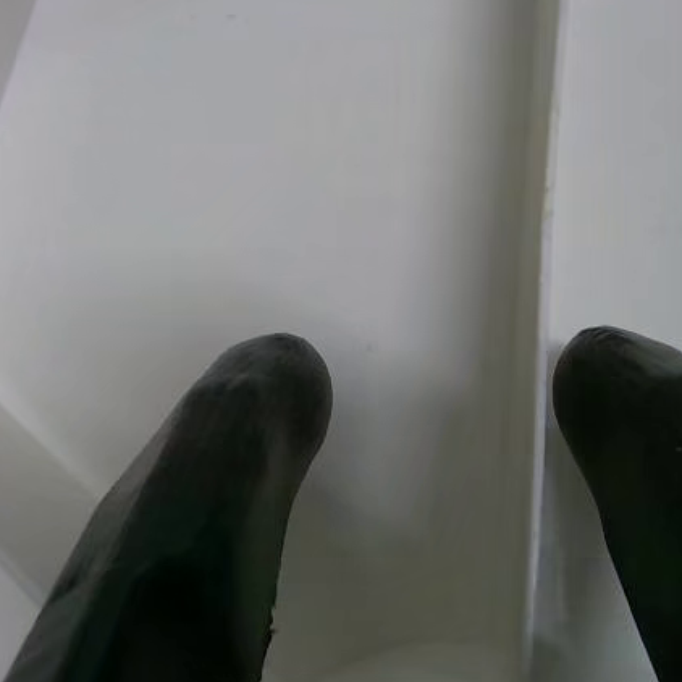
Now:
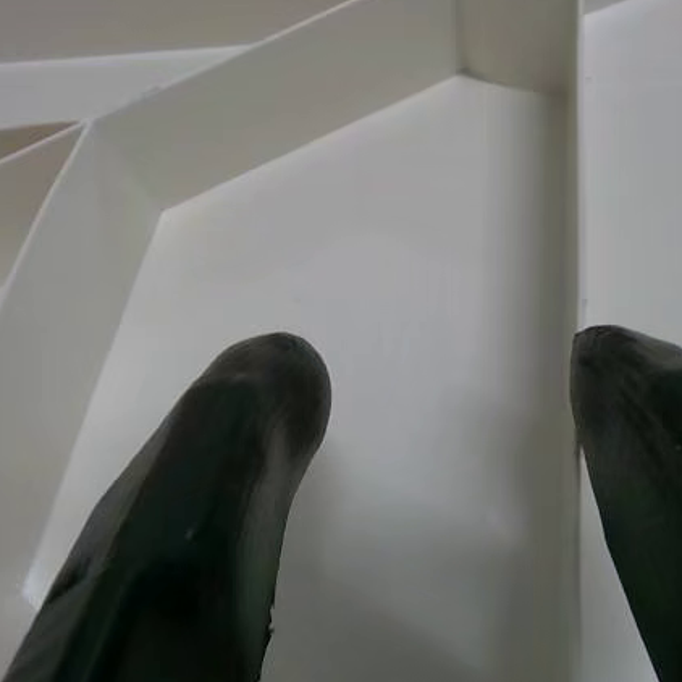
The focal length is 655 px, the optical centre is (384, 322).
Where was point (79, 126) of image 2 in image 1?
out of view
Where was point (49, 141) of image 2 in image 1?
out of view
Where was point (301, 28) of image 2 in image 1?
out of view
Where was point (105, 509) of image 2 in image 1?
on the gripper
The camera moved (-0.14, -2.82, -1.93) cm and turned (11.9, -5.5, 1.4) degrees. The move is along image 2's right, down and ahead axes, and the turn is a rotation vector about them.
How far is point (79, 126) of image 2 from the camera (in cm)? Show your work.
In image 1: out of view, so can't triangulate
Depth ~ 17.4 cm
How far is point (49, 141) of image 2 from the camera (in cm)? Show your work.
In image 1: out of view, so can't triangulate
Depth ~ 17.7 cm
